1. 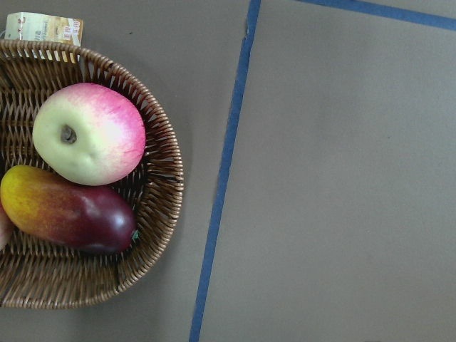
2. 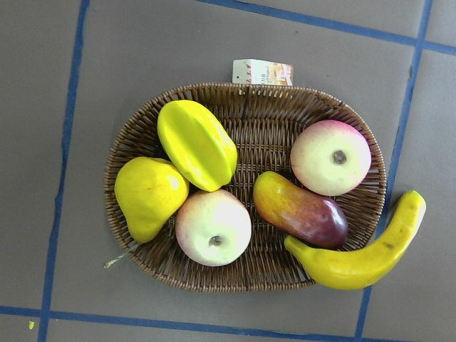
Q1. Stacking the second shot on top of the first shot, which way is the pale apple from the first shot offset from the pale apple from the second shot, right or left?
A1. left

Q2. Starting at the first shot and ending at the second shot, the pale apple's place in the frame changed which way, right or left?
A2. right

